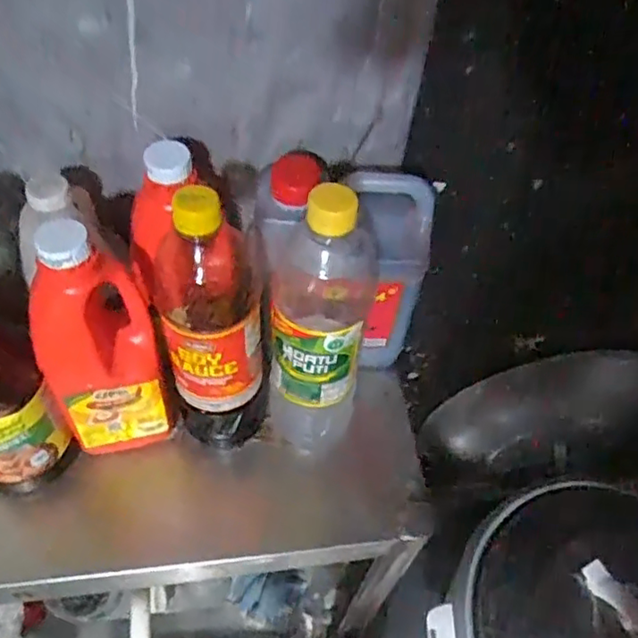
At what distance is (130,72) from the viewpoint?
1.436 ft

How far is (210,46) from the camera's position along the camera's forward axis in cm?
42.9

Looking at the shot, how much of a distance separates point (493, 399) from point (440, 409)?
0.280 ft

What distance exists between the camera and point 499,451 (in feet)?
3.378

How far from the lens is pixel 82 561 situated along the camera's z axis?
0.556m

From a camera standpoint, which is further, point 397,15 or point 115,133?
point 115,133

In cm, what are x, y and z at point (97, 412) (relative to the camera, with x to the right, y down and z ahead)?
(-18.4, 7.8, 50.7)

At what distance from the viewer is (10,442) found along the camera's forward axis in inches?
18.16

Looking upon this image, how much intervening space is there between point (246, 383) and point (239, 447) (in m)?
0.120

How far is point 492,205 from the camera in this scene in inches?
23.93

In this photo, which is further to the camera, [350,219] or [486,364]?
[486,364]

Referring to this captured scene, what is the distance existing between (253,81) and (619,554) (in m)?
0.914

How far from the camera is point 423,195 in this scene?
477 mm

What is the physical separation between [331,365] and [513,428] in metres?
0.623

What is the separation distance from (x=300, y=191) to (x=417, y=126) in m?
0.125

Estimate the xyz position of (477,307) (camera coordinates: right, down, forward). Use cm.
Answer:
(20.4, -1.4, 78.2)

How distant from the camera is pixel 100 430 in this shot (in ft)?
1.730

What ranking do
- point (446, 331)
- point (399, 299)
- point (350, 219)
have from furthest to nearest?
point (446, 331) → point (399, 299) → point (350, 219)

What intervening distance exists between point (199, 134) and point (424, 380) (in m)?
0.535

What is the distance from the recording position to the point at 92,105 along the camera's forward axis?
1.480 ft

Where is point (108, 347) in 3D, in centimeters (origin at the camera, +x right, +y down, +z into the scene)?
(-15.8, 2.1, 45.7)

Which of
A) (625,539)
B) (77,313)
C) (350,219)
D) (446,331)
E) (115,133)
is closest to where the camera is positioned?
(350,219)

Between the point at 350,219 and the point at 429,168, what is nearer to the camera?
the point at 350,219
